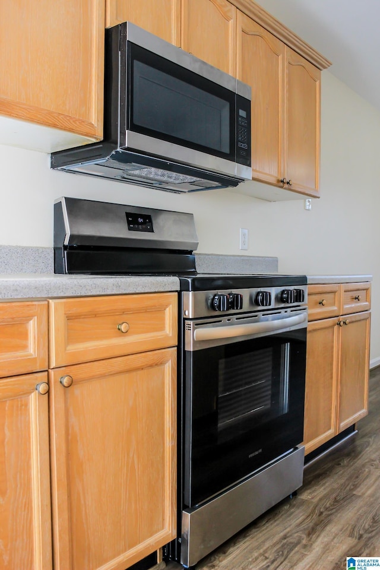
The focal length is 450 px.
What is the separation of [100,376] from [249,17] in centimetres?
176

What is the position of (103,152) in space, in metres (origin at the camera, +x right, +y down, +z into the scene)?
(-0.29, -0.45, 1.51)

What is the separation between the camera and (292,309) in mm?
1899

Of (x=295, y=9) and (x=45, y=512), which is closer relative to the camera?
(x=45, y=512)

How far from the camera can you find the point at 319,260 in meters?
3.46

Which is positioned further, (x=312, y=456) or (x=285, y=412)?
(x=312, y=456)

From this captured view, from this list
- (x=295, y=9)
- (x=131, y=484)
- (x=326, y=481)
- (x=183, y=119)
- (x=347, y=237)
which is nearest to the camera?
(x=131, y=484)

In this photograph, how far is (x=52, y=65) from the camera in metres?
1.33

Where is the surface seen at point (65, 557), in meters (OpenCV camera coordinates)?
(-0.32, 0.70, 1.16)

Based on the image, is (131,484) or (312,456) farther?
(312,456)

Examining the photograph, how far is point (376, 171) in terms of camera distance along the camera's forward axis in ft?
14.2

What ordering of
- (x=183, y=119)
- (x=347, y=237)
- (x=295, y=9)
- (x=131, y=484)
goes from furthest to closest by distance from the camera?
1. (x=347, y=237)
2. (x=295, y=9)
3. (x=183, y=119)
4. (x=131, y=484)

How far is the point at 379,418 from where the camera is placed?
9.80 feet

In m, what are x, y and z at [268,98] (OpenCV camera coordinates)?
(0.38, -0.92, 2.21)

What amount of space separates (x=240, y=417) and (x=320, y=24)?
2.39m

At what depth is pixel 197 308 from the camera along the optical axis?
4.74ft

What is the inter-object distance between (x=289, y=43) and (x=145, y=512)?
225 centimetres

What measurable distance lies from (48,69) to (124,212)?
63 cm

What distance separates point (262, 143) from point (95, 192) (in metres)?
0.86

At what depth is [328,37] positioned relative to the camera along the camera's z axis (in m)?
2.88

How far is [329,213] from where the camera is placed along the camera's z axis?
11.8 ft

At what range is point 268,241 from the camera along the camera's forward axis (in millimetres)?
2895

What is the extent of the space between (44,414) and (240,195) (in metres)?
1.87
